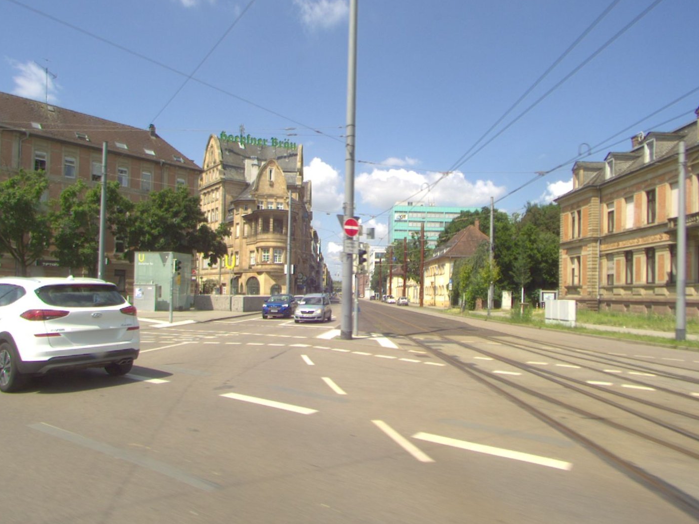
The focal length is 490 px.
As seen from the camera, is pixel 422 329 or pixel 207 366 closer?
pixel 207 366

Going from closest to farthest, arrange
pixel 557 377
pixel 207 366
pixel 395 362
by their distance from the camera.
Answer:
pixel 207 366
pixel 557 377
pixel 395 362

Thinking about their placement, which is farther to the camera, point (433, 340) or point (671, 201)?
point (671, 201)

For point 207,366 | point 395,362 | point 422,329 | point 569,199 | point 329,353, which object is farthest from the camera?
point 569,199

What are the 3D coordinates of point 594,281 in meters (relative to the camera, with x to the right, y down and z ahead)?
(21.16, 1.67, 42.36)

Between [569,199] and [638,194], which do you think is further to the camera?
[569,199]

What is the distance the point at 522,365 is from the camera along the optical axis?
11.4 metres

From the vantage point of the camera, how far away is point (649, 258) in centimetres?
3655

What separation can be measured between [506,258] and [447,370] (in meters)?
48.5

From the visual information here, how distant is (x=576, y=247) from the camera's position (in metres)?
45.3

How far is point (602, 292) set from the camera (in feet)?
137

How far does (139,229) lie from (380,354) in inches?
1547

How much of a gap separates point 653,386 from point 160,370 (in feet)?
29.1

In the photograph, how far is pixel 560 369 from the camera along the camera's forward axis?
10.7 meters

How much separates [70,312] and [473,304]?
5526 cm

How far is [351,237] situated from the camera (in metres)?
16.3

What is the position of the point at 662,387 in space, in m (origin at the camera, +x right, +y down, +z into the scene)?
(5.66, 2.19, 8.82)

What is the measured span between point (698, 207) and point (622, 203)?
8246mm

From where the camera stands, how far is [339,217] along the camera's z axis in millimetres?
16624

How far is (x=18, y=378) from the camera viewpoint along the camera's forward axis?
266 inches

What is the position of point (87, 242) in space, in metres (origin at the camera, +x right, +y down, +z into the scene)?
(-23.21, -1.63, 43.10)

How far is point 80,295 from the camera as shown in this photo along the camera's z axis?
7.83 metres

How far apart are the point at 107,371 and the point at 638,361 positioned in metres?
12.4
